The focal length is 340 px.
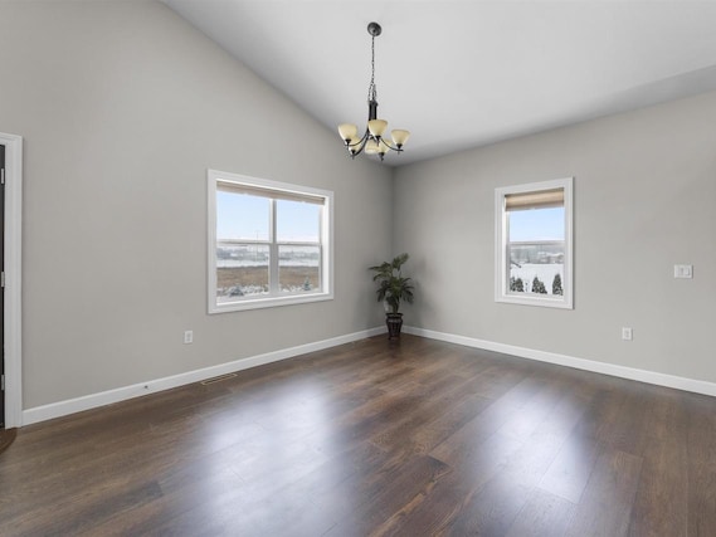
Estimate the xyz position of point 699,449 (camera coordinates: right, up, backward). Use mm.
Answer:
(2246, -1191, -2123)

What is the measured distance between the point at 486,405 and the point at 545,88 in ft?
9.90

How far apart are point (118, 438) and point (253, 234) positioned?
2.36 meters

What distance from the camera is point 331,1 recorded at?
2851mm

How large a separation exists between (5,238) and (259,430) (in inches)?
92.2

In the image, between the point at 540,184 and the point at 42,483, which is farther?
the point at 540,184

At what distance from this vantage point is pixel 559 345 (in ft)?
12.7

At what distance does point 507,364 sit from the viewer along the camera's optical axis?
3.89m

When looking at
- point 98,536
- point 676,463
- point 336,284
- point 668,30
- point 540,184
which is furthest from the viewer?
point 336,284

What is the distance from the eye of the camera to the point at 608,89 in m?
3.06

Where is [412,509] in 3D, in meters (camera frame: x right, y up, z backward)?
(0.28, -1.21, -1.69)

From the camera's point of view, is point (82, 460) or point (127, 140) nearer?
point (82, 460)

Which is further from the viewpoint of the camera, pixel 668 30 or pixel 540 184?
pixel 540 184

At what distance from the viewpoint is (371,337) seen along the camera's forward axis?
5265mm

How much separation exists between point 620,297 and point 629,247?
53 centimetres

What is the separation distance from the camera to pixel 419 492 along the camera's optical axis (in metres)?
1.81

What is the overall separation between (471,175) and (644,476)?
374 centimetres

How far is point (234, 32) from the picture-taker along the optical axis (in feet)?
11.4

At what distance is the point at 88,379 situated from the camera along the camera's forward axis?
2.96m

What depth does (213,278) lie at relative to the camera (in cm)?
366

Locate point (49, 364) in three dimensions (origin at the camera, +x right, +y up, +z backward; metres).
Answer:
(-2.43, -0.76, -2.80)

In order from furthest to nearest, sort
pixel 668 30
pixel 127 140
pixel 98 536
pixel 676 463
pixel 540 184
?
pixel 540 184 > pixel 127 140 > pixel 668 30 > pixel 676 463 > pixel 98 536

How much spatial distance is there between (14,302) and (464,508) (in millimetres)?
3364
